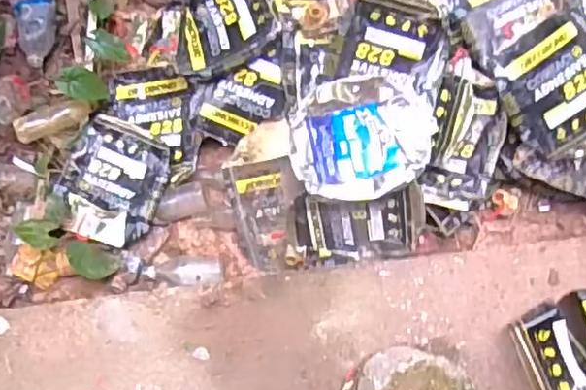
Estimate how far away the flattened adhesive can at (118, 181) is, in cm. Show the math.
Edges: (134, 126), (89, 240)
True span ≈ 25.7 cm
Span in pixels = √((134 - 89)² + (240 - 126)²) = 123 px
Focal length ≈ 640 px
Distance from the camera = focal length × true span / span in pixels = 640 × 25.7 / 123 = 133.7 cm
